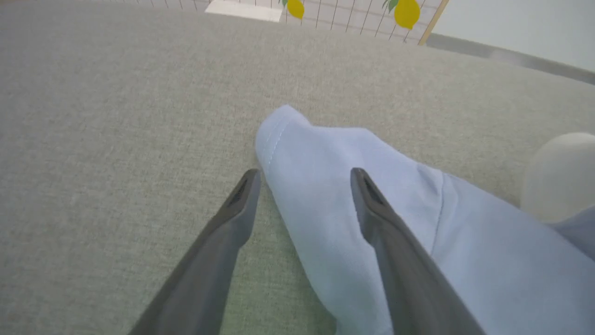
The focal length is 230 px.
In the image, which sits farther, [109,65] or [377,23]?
[377,23]

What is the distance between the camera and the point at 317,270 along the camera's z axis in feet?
0.392

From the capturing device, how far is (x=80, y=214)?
0.122 meters

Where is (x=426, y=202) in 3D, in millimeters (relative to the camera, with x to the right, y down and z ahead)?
(85, 29, 148)

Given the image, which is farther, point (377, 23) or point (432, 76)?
point (377, 23)

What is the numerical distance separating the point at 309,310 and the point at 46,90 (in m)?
0.247

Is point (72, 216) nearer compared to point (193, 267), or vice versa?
point (193, 267)

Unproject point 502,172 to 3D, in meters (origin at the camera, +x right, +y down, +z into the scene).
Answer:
(0.161, 0.011, 0.173)

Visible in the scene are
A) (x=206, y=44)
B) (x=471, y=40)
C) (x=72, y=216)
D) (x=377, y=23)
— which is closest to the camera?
(x=72, y=216)

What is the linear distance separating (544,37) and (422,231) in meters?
1.295

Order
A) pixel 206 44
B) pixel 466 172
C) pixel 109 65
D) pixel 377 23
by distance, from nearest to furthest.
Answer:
pixel 466 172, pixel 109 65, pixel 206 44, pixel 377 23

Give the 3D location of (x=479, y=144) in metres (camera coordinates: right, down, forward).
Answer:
(0.152, -0.012, 0.187)

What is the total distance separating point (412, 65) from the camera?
24.2 cm

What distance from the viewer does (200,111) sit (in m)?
0.170

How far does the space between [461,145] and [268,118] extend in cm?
15.7

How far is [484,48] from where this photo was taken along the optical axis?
0.936 m

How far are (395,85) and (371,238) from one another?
0.589 ft

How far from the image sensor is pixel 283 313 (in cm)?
11.0

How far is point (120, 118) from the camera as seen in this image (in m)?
0.159

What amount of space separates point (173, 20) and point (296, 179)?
0.237 metres

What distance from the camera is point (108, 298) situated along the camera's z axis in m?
0.105

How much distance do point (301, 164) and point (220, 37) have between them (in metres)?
0.175

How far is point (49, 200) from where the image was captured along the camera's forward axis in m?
0.124
